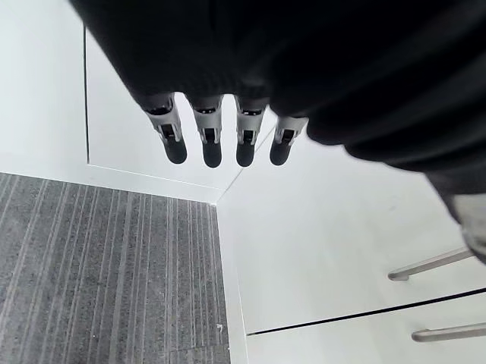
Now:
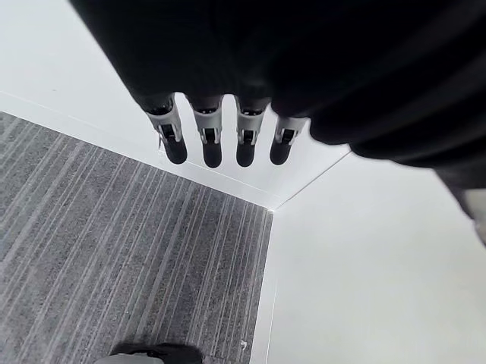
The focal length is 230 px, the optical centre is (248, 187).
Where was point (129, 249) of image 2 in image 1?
[78, 273]
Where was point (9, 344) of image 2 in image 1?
out of view
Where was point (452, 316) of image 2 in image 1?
[357, 218]
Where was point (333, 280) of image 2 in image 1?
[282, 234]
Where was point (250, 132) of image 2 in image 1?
on the gripper
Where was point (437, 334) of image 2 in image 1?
[352, 233]
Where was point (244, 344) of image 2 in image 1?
[220, 327]
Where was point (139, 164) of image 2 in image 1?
[65, 184]
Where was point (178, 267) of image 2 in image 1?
[137, 276]
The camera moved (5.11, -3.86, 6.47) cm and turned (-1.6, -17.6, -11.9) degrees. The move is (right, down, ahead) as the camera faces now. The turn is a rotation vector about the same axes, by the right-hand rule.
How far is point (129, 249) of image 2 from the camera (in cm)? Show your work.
In image 1: (78, 273)
Lens distortion: small
With the camera's turn undone = (78, 273) rotated by (1.6, 17.6, 11.9) degrees = (159, 229)
Disparity in x = 159 - 129 = 30 px
Pixels from centre = 159 - 248 = -89 px
Depth = (focal length · move right - pixels from centre · move ahead) / disparity = (230 · 5.11 - (-89) · 6.47) / 30 = (1175.3 - (-575.83)) / 30 = 1751.13 / 30 = 58.4 cm
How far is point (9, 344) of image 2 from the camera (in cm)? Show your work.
In image 1: out of view, so can't triangulate
Estimated depth ≈ 44.8 cm
